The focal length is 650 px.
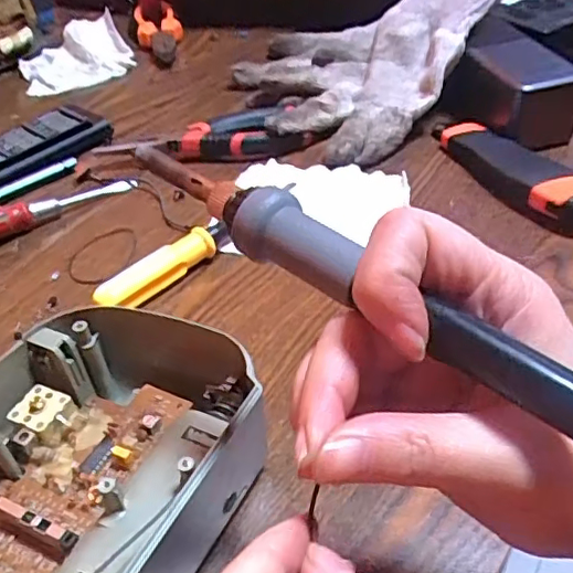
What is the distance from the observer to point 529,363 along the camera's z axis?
0.513 ft

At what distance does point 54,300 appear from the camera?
1.264 feet

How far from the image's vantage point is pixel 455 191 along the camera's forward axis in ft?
1.478

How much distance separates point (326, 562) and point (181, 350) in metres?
0.163

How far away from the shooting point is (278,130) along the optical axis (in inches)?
19.29

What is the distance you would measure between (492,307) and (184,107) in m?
0.438

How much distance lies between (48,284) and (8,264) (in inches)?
1.51

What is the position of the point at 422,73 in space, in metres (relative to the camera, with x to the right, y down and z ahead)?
(0.103, -0.162, 0.517)

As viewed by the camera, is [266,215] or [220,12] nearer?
[266,215]

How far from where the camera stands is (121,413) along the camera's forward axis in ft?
0.951

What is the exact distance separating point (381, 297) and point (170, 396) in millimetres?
164

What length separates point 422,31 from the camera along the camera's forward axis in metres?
0.526

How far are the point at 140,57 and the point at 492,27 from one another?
0.320 m

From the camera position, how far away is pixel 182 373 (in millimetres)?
301

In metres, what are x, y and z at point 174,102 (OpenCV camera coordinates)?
(-0.095, -0.155, 0.564)

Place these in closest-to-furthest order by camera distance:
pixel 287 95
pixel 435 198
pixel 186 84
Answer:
pixel 435 198
pixel 287 95
pixel 186 84

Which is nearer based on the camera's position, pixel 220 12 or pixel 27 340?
pixel 27 340

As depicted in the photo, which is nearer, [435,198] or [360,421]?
[360,421]

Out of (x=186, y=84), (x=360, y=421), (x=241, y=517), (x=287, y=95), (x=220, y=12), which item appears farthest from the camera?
(x=220, y=12)

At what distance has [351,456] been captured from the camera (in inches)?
5.83

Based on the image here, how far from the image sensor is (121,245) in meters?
0.434

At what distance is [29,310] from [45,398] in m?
0.115

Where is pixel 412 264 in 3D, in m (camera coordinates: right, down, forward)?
(0.031, -0.005, 0.163)
